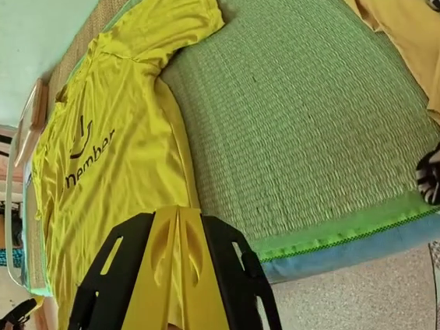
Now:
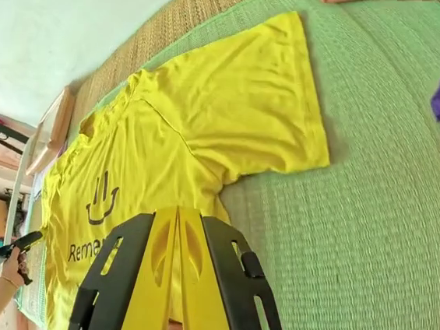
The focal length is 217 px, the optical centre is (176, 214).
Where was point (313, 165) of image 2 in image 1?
[214, 28]
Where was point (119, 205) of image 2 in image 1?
[93, 132]
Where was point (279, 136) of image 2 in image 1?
[192, 26]
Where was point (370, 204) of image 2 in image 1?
[261, 29]
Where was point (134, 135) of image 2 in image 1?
[98, 79]
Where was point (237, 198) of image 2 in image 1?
[173, 73]
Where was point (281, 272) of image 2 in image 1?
[212, 96]
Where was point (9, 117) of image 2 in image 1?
out of view
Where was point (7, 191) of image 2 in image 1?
[1, 204]
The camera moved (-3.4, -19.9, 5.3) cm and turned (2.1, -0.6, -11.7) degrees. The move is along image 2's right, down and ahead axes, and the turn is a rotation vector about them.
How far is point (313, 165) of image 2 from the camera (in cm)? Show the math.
In image 1: (214, 28)
Lens distortion: too large to triangulate
Estimated depth: about 20.9 cm
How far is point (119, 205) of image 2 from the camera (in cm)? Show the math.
In image 1: (93, 132)
Lens distortion: too large to triangulate
Estimated depth: about 44.1 cm
